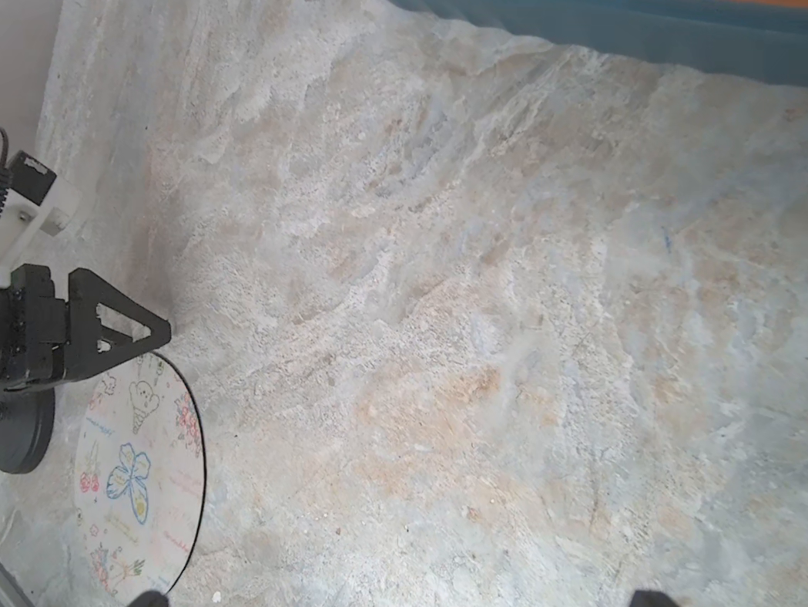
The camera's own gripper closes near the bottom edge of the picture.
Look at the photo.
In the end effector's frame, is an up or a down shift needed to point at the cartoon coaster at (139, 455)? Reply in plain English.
It's down in the gripper's frame.
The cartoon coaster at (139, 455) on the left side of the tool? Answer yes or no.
yes
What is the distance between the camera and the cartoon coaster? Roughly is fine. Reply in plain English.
Approximately 17 inches.
